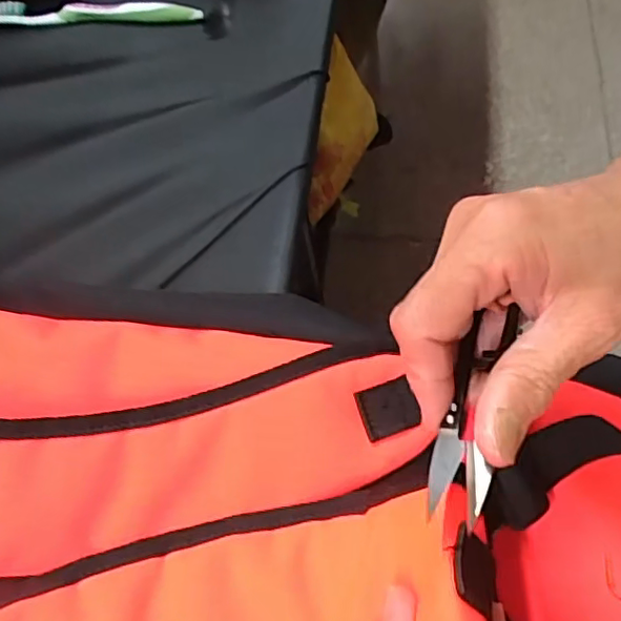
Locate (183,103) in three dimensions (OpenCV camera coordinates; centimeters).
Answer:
(-9.4, -15.4, 46.1)

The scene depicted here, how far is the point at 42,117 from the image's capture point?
1.539 ft

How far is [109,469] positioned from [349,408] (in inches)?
4.58

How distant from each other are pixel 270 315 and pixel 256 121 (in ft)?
0.584

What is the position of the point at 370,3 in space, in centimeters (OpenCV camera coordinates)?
(10.0, -51.5, 104.8)

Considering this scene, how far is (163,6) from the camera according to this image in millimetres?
504

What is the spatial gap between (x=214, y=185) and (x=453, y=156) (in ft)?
3.629

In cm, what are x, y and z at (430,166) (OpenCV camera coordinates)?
(26.9, -32.4, 140.6)

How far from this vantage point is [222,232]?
399 mm

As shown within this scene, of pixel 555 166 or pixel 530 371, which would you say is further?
pixel 555 166

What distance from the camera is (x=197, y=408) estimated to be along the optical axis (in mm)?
300

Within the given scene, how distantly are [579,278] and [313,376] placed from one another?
0.441 feet

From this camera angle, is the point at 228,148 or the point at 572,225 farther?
the point at 228,148

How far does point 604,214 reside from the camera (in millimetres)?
209

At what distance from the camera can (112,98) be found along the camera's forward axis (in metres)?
0.469

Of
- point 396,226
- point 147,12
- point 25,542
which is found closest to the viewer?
point 25,542

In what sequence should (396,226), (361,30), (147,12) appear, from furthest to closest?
(396,226), (361,30), (147,12)

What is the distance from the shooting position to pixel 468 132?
1.452 m

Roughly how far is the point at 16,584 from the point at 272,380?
144 millimetres

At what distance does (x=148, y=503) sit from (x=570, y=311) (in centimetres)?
20.0

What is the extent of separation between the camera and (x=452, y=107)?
1480 millimetres

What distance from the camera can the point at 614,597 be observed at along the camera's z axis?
0.836ft

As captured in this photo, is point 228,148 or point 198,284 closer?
point 198,284
